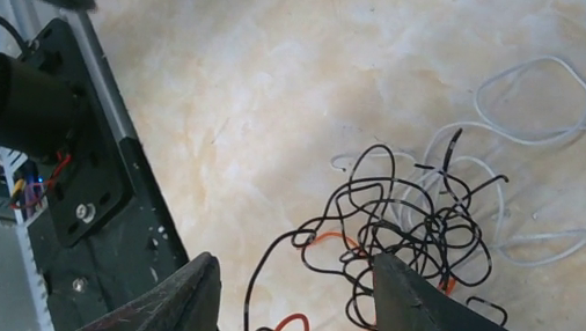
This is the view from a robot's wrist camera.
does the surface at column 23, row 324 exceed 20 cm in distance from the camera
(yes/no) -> Yes.
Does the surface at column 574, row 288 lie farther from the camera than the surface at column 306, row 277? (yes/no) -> No.
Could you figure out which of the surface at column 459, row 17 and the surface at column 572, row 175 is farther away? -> The surface at column 459, row 17.
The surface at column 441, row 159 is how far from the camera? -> 24.8 cm.
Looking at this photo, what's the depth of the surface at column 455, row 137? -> 24.7 cm.
